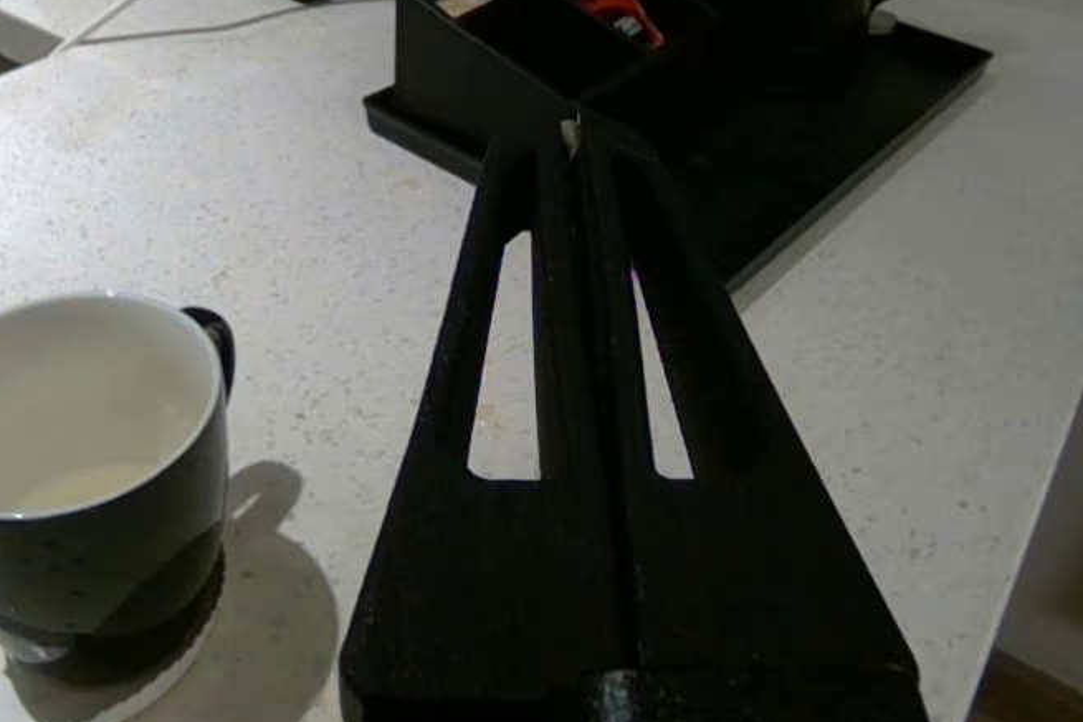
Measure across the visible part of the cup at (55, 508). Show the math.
Actual size ≈ 11.1 cm
Opposite edges: (45, 671), (68, 297)
Apparent size = √((68 - 45)² + (671 - 297)²) = 375 px
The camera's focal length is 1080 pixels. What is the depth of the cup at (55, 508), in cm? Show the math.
Distance from the camera = focal length × actual size / apparent size = 1080 × 11.1 / 375 = 32.0 cm
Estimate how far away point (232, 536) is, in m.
0.387
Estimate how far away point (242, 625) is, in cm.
35.8
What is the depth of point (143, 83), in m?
0.651
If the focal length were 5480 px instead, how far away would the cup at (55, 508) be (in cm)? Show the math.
Distance from the camera = focal length × actual size / apparent size = 5480 × 11.1 / 375 = 162.2 cm
